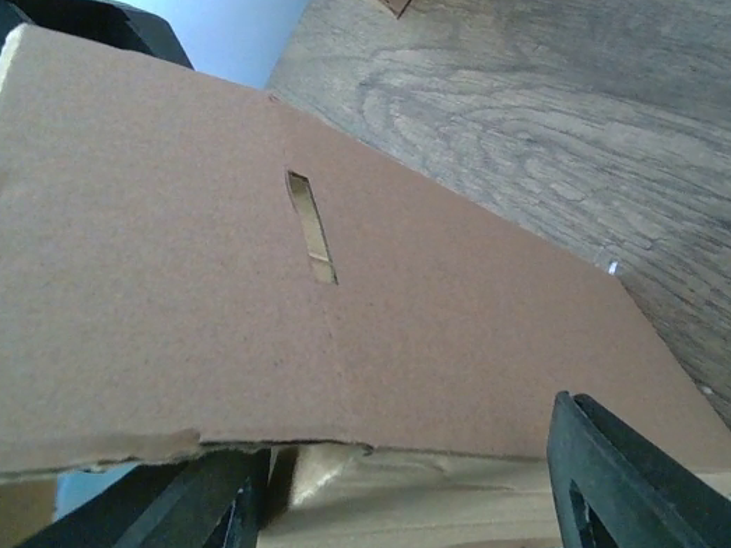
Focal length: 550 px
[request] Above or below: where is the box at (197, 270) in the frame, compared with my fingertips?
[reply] Above
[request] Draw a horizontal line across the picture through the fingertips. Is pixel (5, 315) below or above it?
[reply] Above
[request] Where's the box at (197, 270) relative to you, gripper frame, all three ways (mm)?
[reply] Left by 32mm, up by 31mm, back by 1mm
